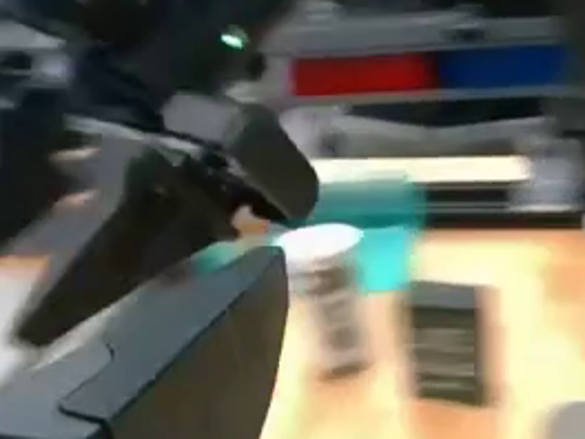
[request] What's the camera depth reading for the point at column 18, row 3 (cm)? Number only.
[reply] 24.5
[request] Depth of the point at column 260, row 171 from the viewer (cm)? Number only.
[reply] 23.3
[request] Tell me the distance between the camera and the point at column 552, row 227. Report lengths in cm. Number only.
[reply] 67.9
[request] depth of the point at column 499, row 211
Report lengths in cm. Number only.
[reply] 69.3
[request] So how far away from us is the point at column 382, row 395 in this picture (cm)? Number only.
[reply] 52.1
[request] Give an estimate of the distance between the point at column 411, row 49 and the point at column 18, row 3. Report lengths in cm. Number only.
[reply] 210.1
